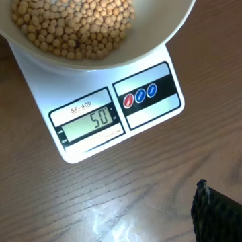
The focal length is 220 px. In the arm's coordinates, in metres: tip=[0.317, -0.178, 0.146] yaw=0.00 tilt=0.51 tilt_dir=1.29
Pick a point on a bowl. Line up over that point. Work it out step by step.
Bowl: pixel (159, 33)
Spot straight below the gripper: (72, 156)
Offset right in the image ≈ 0.061 m
Offset up in the image ≈ 0.104 m
Image right, in the arm's axes = (cos(yaw), sin(yaw)) = (cos(0.00), sin(0.00)) = (1.000, 0.000)
Image up, in the arm's axes = (-sin(yaw), cos(yaw)) = (0.000, 1.000)
Move = offset right × image right + offset up × image up = 0.061 × (1.000, 0.000) + 0.104 × (0.000, 1.000) = (0.061, 0.104) m
New position = tip + move = (0.317, -0.178) + (0.061, 0.104) = (0.378, -0.074) m
Distance to move = √(0.061² + 0.104²) = 0.121 m
Lined up before the move (within 0.02 m)? 0.121 ≥ 0.02, so no
